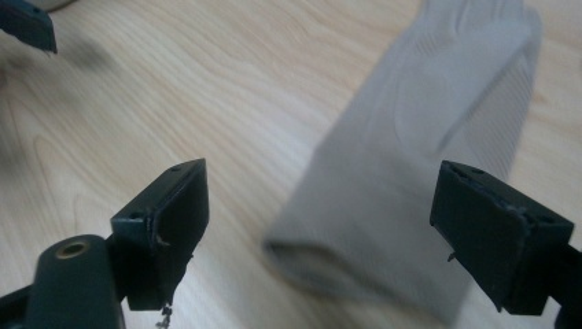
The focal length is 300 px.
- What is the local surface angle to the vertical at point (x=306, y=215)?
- ~89°
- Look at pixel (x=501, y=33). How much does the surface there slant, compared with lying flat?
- ~20°
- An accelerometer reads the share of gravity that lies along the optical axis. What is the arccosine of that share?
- ~29°
